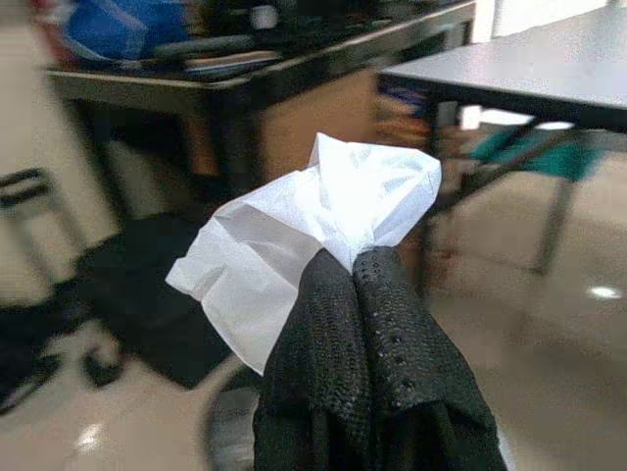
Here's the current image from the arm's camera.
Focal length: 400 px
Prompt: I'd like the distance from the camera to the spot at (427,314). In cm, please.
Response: Approximately 7.0 cm.

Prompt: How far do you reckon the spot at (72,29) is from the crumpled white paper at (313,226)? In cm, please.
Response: About 101.8 cm apart.

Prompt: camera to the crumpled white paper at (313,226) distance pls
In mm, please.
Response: It's roughly 99 mm from the lens.

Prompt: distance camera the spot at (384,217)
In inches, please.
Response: Roughly 4.0 in.

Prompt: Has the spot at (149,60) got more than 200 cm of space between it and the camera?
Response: No

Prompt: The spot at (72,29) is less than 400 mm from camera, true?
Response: No

